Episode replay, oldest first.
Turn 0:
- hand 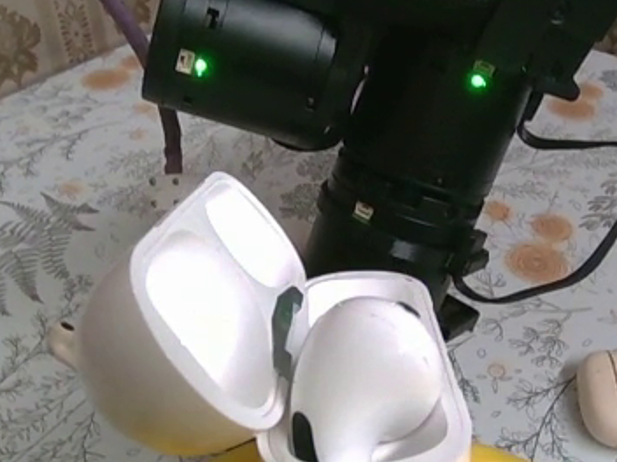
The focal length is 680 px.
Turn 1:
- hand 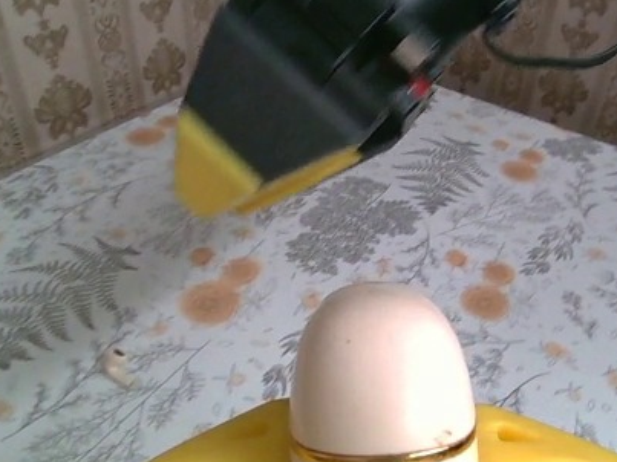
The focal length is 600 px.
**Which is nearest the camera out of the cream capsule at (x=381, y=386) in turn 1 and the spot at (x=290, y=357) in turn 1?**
That would be the cream capsule at (x=381, y=386) in turn 1.

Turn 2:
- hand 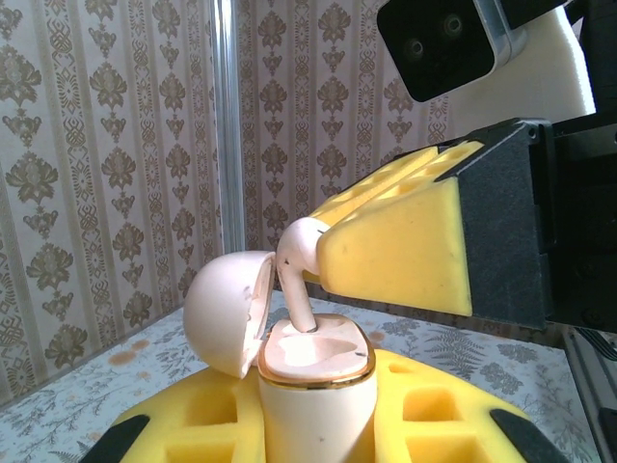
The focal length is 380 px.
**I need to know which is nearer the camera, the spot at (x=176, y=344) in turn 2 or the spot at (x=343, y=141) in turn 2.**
The spot at (x=176, y=344) in turn 2 is nearer the lens.

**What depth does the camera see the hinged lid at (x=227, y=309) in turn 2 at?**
The depth is 6 centimetres.

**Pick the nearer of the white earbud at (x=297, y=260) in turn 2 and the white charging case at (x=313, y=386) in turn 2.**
The white charging case, it seems.

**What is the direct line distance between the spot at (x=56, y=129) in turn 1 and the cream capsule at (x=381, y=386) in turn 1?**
Just about 68 centimetres.

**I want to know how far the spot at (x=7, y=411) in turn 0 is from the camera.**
The camera is 34 centimetres from the spot at (x=7, y=411) in turn 0.

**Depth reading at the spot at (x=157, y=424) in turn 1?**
I'd estimate 39 centimetres.

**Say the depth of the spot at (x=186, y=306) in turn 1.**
Depth: 47 centimetres.

